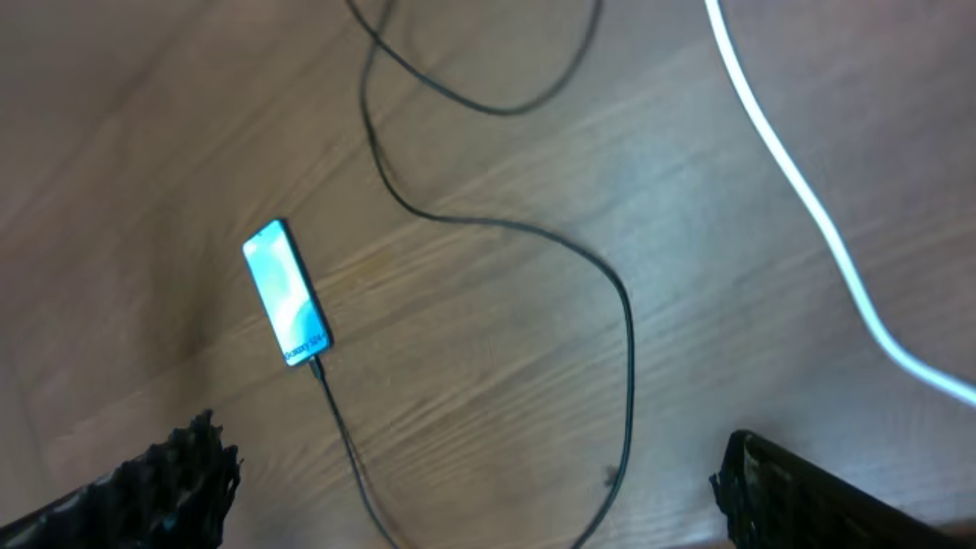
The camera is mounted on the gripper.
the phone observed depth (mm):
558
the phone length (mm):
159
